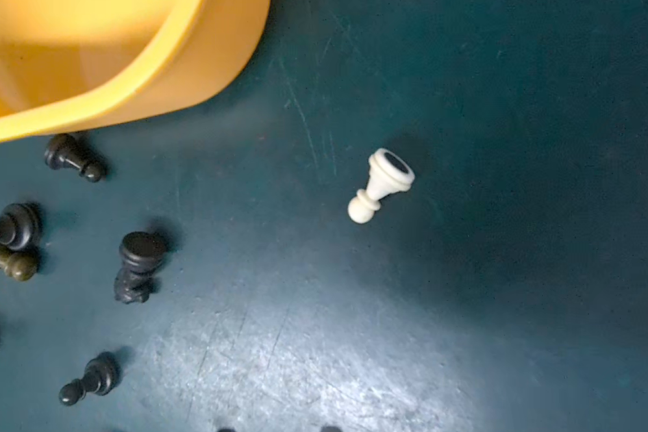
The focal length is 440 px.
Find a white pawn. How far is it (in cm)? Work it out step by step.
Position in the image: (393, 177)
Edges: (367, 221), (397, 156)
Size in the image = sqrt((397 - 367)^2 + (221 - 156)^2) = 72 px
Actual size: about 2.3 cm
Distance = focal length * actual size / size in the image = 440 * 2.3 / 72 = 14.1 cm
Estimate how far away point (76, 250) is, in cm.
20.4
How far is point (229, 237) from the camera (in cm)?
17.8
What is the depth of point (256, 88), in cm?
17.0
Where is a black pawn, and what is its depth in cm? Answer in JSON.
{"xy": [98, 380], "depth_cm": 19.5}
